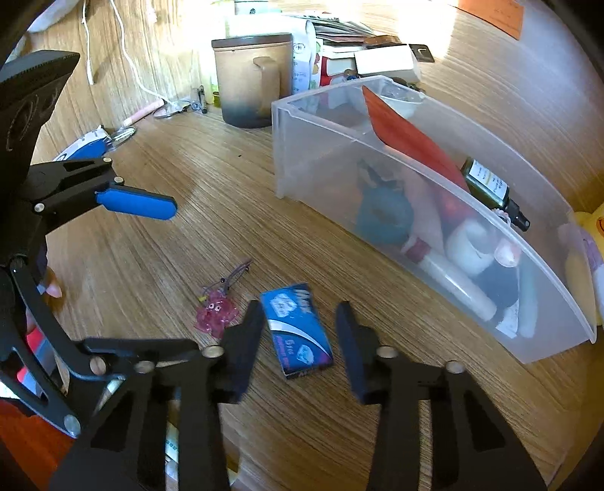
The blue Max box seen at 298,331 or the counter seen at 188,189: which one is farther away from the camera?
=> counter
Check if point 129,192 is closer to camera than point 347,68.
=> yes
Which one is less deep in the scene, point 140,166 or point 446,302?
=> point 446,302
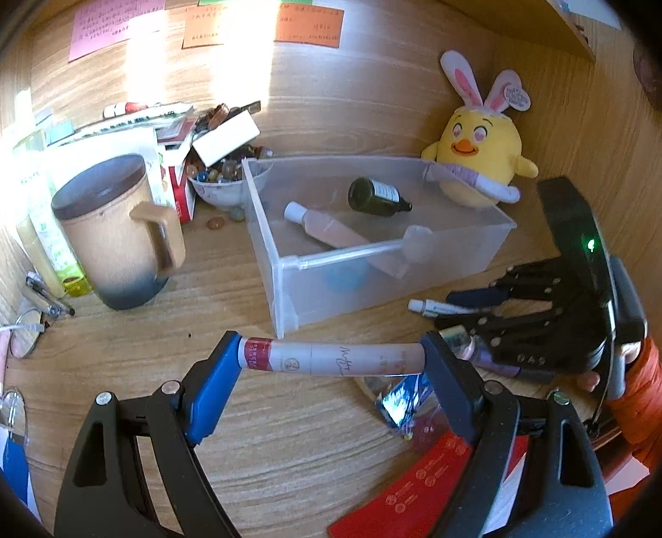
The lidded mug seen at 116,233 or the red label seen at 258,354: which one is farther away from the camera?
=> lidded mug
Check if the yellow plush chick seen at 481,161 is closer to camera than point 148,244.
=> no
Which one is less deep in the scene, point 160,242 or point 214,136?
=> point 160,242
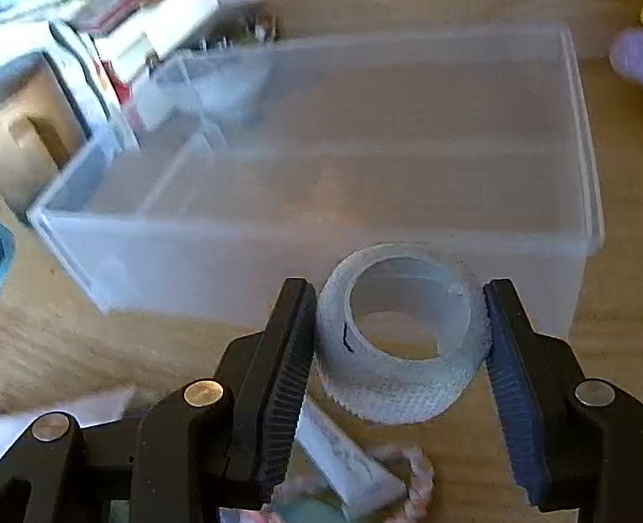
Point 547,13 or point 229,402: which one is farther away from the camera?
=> point 547,13
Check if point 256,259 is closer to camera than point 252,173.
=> yes
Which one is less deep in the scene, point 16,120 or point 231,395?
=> point 231,395
